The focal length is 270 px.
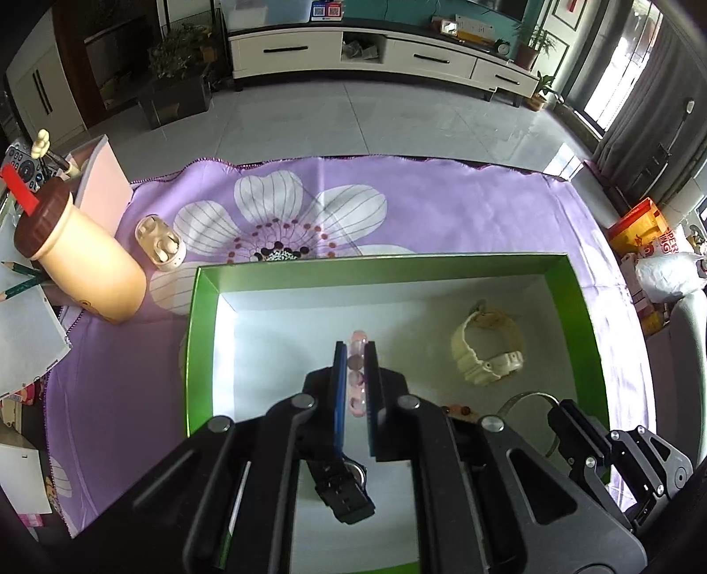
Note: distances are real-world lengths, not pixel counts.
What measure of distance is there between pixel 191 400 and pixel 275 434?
0.270 ft

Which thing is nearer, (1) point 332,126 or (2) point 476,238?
(2) point 476,238

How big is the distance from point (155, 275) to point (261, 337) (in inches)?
5.18

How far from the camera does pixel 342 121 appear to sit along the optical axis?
43.19 inches

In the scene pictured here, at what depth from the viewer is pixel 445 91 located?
1.412 m

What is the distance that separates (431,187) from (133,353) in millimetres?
356

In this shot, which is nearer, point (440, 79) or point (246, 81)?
point (246, 81)

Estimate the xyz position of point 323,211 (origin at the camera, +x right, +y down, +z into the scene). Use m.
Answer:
(-0.030, -0.067, 0.260)

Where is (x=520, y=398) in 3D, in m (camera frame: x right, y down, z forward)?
(0.143, 0.101, 0.185)

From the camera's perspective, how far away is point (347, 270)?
163 mm

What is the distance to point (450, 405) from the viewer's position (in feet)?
0.608

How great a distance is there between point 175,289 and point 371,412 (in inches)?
8.44

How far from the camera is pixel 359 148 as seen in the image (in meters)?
1.008

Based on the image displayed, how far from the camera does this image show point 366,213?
264 millimetres

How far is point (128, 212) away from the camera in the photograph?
24.2cm

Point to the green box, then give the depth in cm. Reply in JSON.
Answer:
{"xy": [579, 309], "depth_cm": 16.2}

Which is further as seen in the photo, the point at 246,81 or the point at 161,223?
the point at 246,81

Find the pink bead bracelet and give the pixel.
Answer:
(357, 375)

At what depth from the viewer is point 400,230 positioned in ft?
0.852
